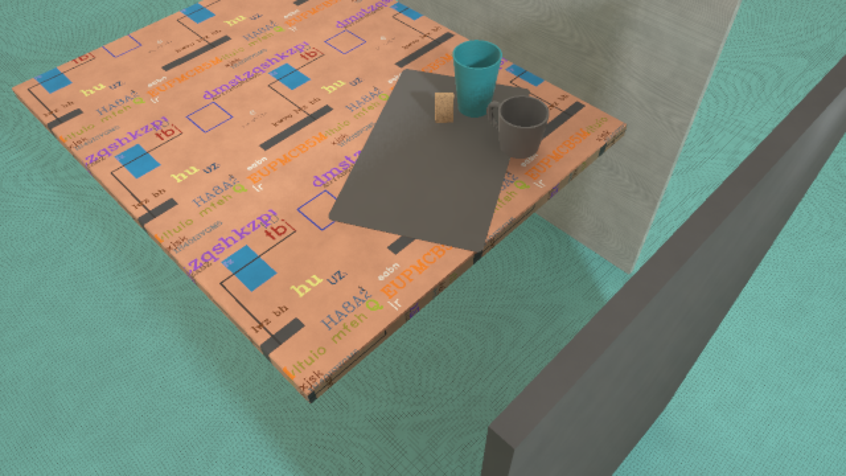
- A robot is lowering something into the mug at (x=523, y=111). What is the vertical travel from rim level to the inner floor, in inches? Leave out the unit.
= 3
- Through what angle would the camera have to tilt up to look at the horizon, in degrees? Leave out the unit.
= 51
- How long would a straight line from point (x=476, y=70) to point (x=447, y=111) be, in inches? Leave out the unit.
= 4
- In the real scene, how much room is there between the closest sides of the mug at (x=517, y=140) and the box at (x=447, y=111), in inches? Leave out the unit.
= 2
